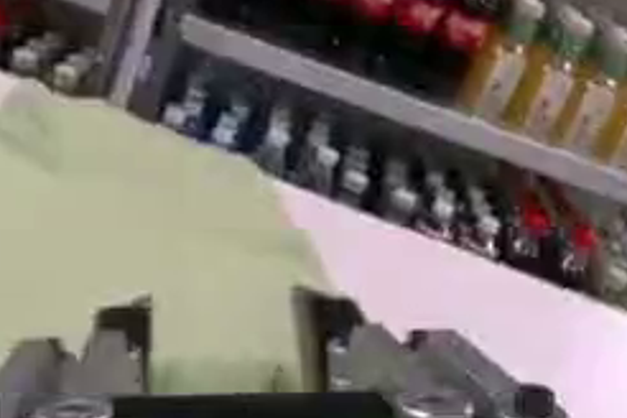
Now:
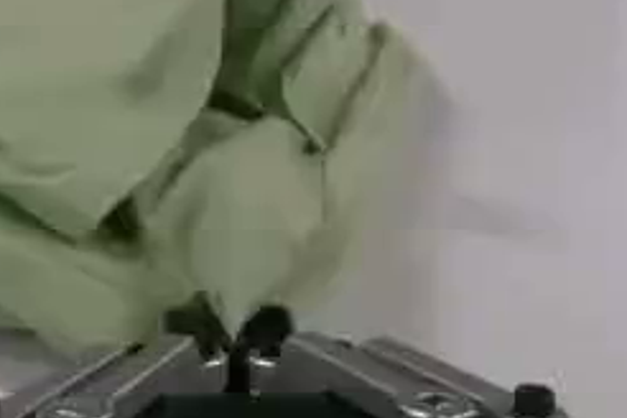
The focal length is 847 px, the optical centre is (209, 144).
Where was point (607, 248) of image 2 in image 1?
out of view
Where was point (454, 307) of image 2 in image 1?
out of view
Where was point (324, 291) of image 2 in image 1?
out of view
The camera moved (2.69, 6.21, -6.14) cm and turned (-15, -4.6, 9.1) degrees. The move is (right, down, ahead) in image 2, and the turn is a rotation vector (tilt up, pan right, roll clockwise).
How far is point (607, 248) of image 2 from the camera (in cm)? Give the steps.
In image 1: out of view, so can't triangulate
Estimated depth ~ 31.5 cm
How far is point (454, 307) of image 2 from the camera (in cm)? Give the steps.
In image 1: out of view, so can't triangulate
Estimated depth ~ 27.6 cm
